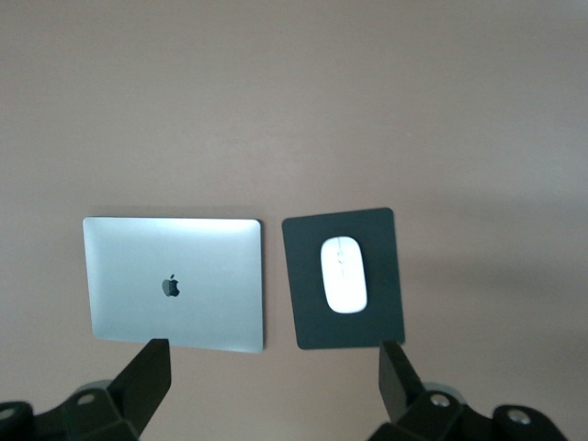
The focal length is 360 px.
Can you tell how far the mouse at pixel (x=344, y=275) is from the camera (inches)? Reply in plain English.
It's 20.1 inches away.
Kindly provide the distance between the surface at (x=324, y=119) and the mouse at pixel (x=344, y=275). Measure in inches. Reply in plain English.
Just about 8.8 inches.
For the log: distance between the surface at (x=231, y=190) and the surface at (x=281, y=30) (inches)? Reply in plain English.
Close to 9.5 inches.
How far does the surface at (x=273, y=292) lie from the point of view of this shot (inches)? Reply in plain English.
Its depth is about 21.8 inches.
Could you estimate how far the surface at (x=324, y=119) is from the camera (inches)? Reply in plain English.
Roughly 20.0 inches.
